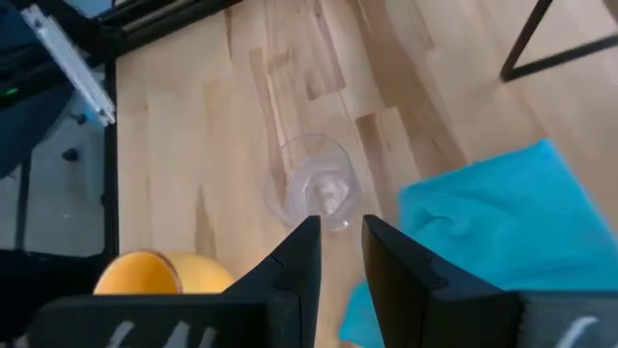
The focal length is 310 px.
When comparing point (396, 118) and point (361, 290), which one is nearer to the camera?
point (361, 290)

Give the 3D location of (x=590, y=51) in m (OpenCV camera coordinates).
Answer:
(0.256, -0.114, 0.288)

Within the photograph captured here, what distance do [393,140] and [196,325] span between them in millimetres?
306

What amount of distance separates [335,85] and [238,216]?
18.3cm

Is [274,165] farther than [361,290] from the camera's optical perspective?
Yes

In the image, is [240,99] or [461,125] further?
[240,99]

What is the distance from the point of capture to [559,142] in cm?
27.8

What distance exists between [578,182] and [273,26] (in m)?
0.371

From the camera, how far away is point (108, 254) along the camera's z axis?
1.260 feet

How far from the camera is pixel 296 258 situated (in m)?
0.071

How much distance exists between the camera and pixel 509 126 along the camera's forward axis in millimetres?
293

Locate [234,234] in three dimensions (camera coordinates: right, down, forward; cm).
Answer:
(-8.9, 6.6, 34.4)

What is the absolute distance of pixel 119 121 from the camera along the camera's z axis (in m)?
0.442

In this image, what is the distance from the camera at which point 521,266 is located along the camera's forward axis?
0.805ft

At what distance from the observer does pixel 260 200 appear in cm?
34.6

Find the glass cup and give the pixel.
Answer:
(314, 188)

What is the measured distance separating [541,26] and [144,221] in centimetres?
48.6

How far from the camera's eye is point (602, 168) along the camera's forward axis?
0.863 feet
